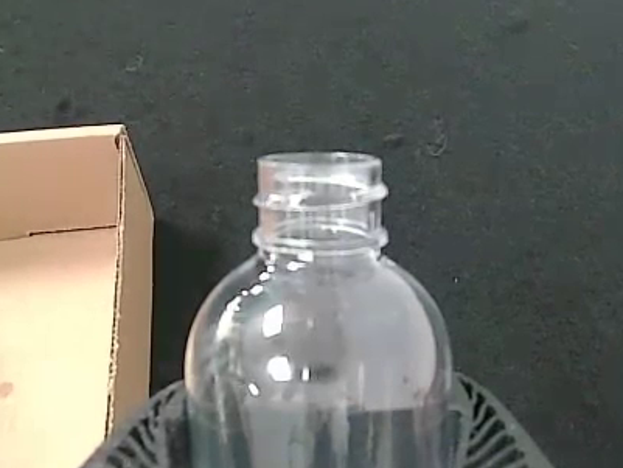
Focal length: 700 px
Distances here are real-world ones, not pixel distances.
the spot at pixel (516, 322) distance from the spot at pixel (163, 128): 0.176 m
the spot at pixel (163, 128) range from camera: 0.323 m
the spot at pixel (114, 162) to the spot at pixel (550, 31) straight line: 0.213 m
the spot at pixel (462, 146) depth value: 0.302 m
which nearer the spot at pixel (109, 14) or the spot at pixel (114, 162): The spot at pixel (114, 162)
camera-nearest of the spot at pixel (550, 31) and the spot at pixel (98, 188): The spot at pixel (98, 188)
